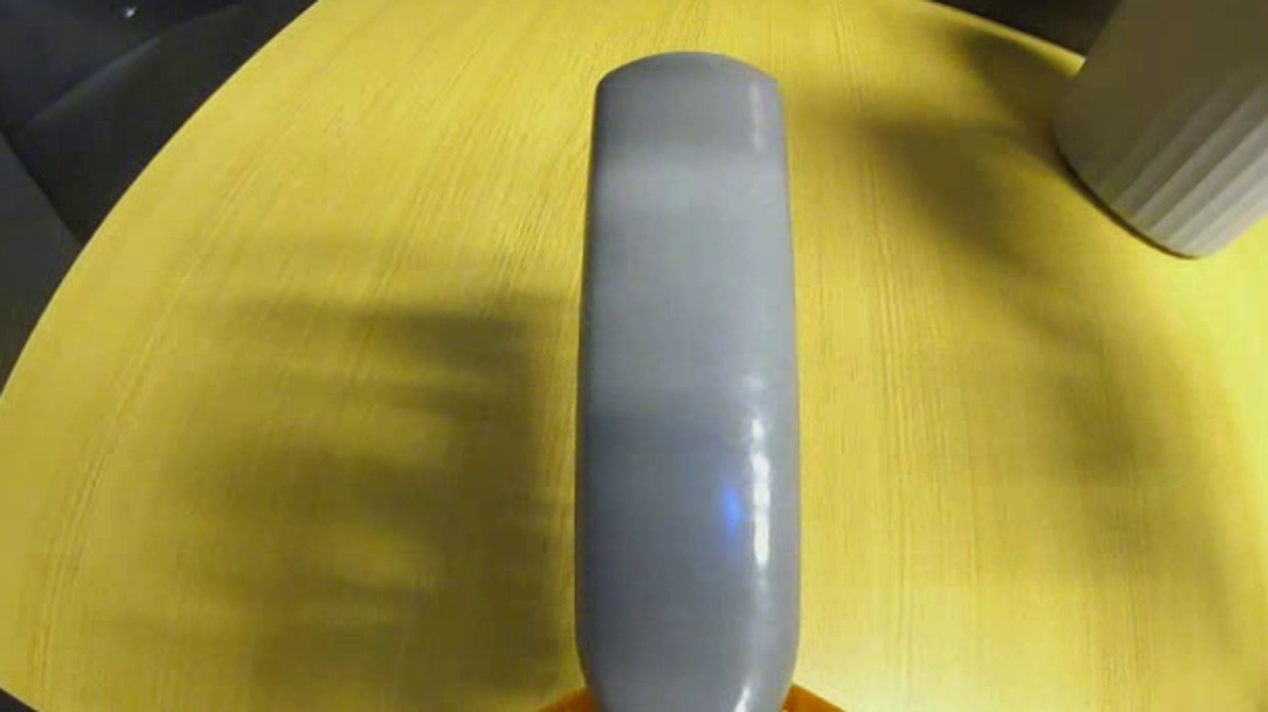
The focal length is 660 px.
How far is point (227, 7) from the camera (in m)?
0.465
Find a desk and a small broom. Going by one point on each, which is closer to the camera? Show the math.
Desk: at (236, 454), depth ≈ 21.8 cm
Small broom: at (690, 413), depth ≈ 11.1 cm
Compare the depths: 11.1 < 21.8
Answer: small broom
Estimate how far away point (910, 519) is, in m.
0.252
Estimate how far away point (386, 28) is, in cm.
37.9
